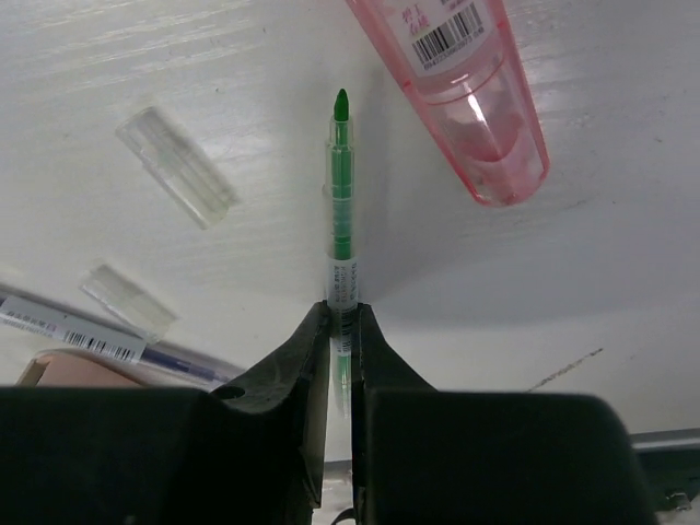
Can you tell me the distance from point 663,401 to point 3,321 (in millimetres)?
282

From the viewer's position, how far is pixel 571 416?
0.106ft

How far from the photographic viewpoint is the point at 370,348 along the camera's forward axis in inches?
3.94

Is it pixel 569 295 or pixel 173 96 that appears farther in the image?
pixel 569 295

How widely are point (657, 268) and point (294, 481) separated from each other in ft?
0.460

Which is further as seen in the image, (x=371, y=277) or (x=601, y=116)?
(x=371, y=277)

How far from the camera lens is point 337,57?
98mm

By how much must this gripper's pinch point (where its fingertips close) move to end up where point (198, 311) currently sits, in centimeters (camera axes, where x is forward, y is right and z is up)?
(0.9, -5.4, 0.0)

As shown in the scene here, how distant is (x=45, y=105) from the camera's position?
0.106 meters

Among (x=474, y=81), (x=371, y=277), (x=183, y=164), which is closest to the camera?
(x=474, y=81)

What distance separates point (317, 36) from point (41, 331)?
0.469ft

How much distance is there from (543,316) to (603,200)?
0.173 ft

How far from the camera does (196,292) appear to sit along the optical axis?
151 mm

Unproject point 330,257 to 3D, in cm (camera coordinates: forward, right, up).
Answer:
(12.4, -0.8, 0.1)

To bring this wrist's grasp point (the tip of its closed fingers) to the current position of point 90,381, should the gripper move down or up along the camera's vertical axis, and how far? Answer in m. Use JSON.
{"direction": "down", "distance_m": 0.031}

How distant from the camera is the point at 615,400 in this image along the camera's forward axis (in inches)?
8.03

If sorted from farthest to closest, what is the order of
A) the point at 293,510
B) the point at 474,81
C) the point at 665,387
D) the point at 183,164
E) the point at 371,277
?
1. the point at 665,387
2. the point at 371,277
3. the point at 183,164
4. the point at 474,81
5. the point at 293,510

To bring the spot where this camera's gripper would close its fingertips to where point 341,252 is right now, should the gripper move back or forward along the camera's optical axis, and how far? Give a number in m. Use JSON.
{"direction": "back", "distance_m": 0.027}

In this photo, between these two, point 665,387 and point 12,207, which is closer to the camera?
point 12,207

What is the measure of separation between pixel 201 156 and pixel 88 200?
4.0cm

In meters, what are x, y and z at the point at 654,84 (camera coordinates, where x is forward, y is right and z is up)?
(0.102, 0.071, 0.042)

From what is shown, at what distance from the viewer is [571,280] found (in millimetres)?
148

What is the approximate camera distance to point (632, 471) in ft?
0.104

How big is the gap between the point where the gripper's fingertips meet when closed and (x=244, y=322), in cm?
4.0

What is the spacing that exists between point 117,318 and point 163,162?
0.077m

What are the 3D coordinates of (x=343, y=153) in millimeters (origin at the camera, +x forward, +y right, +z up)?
(107, -4, 26)

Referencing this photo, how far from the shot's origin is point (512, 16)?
0.303ft
